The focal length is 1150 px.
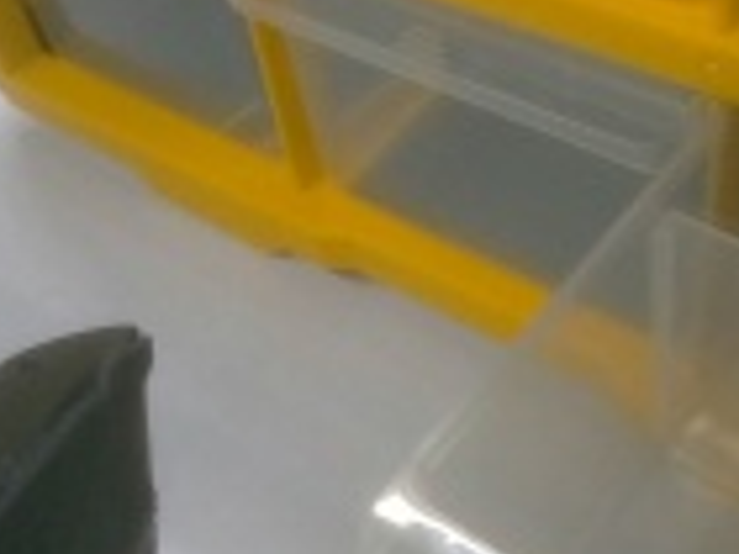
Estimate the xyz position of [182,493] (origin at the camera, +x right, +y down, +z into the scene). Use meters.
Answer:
(-0.046, 0.054, 0.287)

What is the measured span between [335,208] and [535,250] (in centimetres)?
6.3

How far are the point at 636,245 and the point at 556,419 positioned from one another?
0.108ft

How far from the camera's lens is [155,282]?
33.8cm

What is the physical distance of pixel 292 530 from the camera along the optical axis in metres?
0.275

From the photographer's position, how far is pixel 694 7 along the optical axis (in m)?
0.192

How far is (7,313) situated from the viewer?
1.113 feet

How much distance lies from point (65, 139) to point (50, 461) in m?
0.324

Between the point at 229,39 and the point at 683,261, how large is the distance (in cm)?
15.1

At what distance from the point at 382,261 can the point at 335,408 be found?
0.041 m

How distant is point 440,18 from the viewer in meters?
0.228

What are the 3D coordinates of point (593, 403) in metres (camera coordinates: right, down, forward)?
(0.041, 0.023, 0.207)

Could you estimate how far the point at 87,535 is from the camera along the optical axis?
0.276ft

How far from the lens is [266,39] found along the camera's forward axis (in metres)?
0.282

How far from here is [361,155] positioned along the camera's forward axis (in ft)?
0.979

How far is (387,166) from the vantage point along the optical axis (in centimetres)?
29.4

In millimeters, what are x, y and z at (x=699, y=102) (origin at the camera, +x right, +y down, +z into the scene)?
(58, -30, 198)

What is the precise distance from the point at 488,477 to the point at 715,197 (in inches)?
2.70
